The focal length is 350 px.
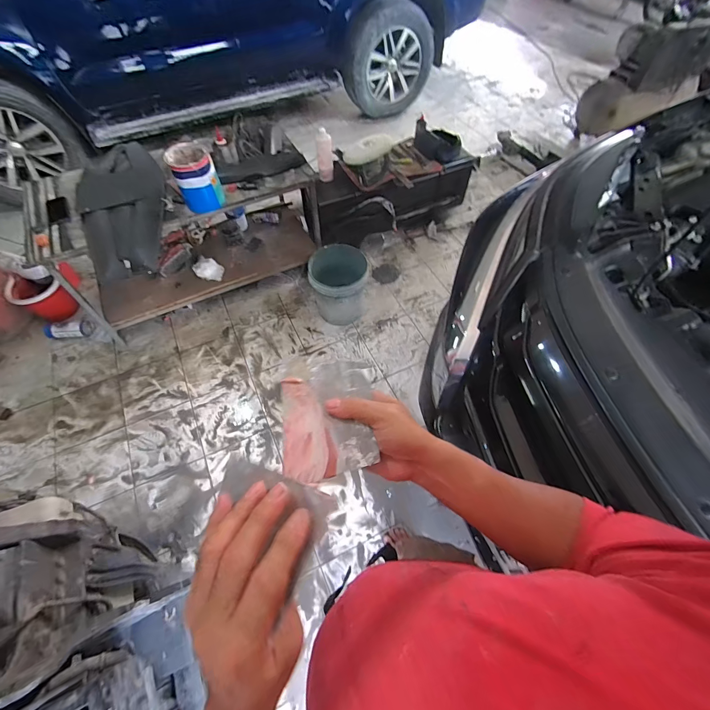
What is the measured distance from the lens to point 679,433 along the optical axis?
50.1 centimetres

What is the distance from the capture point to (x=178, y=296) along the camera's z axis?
1.957 meters

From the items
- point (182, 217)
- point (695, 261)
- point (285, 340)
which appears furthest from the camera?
point (285, 340)

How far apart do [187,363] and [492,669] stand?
1.922 metres

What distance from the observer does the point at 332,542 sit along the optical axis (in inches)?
54.25

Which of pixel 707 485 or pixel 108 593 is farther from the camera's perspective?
pixel 108 593

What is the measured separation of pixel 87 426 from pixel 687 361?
214.9 centimetres

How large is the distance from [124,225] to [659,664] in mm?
1948

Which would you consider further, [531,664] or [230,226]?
[230,226]

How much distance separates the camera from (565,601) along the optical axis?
0.236 m

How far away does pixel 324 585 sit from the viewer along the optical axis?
131.4 cm

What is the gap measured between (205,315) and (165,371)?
0.399 m

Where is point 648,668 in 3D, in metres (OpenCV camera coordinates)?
(0.151, 0.162, 0.179)

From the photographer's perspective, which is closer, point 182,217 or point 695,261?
point 695,261

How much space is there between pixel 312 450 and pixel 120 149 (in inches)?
93.82

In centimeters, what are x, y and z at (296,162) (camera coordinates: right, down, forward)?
(-30.8, -100.9, 182.0)

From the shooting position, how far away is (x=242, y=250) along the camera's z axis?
7.355 ft

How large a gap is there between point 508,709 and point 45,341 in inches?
100.73

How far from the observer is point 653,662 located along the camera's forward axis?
0.590ft

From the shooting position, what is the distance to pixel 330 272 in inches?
73.31

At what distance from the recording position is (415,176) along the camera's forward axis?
7.183 feet

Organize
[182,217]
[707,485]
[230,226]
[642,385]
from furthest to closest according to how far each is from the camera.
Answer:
[230,226], [182,217], [642,385], [707,485]

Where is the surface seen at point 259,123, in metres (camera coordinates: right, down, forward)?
(-0.560, -1.356, 2.031)
